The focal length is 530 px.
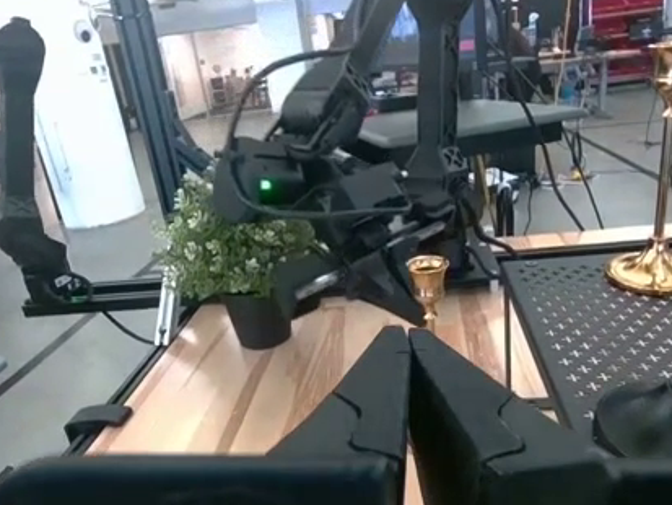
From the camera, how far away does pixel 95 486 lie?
1.38 inches

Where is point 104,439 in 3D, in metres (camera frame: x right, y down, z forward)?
(-0.224, 0.181, 0.517)

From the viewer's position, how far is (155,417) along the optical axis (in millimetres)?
540

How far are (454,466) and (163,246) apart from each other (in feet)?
1.83

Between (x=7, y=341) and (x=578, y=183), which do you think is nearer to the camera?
(x=7, y=341)

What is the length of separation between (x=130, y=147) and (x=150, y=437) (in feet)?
12.71

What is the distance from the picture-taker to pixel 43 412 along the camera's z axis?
204.6cm

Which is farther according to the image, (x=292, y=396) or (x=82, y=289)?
(x=82, y=289)

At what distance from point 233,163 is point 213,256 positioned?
11.6 centimetres

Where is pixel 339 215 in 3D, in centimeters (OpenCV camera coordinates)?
(0.3, -3.2, 46.1)

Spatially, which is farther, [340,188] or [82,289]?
[82,289]

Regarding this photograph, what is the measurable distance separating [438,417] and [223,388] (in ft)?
1.75

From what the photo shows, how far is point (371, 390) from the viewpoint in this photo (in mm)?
74

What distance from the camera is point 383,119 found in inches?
51.96

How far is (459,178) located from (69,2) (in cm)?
377.3

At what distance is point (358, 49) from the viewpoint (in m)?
0.53

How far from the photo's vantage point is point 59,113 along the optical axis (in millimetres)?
3646

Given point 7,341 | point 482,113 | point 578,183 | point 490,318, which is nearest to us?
point 490,318

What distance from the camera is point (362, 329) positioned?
2.141ft

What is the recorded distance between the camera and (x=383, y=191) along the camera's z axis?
46.0 centimetres

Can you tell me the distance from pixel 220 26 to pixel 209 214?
4.52 meters

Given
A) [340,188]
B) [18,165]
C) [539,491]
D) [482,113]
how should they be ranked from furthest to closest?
[482,113], [18,165], [340,188], [539,491]

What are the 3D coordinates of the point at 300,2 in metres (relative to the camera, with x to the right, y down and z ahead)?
(-0.303, -2.145, 4.562)
